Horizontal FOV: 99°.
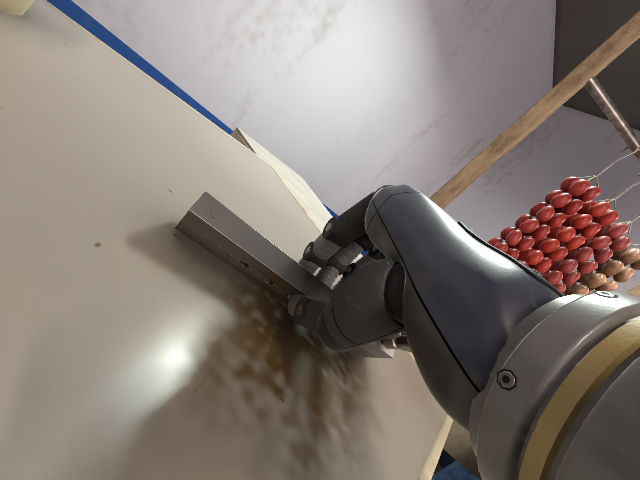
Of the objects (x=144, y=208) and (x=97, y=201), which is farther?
(x=144, y=208)

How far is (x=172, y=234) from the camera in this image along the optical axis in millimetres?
165

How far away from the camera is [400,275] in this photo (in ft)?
0.315

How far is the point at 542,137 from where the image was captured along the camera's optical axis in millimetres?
2410

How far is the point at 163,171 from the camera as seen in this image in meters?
0.213

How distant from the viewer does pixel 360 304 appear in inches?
4.01

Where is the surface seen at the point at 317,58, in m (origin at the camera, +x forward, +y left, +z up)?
(1.441, 0.013, 0.957)

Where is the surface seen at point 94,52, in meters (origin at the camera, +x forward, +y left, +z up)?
(0.286, 0.235, 0.196)

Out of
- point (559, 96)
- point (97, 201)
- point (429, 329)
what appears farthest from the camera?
point (559, 96)

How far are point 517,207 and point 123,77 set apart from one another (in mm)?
2772

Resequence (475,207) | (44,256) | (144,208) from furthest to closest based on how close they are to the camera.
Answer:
(475,207), (144,208), (44,256)

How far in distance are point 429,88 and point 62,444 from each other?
2.228 meters

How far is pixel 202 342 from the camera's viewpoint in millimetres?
125

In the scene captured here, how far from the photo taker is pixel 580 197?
533 mm

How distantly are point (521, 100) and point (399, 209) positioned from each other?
9.765 feet

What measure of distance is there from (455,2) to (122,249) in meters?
2.139

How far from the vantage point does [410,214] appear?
0.357ft

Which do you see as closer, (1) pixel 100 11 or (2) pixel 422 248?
(2) pixel 422 248

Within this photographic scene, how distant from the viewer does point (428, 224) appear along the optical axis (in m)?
0.101

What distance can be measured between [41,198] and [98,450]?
0.340 ft

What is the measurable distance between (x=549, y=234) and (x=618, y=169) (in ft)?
7.560

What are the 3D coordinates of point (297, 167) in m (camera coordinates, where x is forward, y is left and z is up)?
(1.822, 0.150, 0.483)

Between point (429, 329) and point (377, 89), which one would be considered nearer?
point (429, 329)
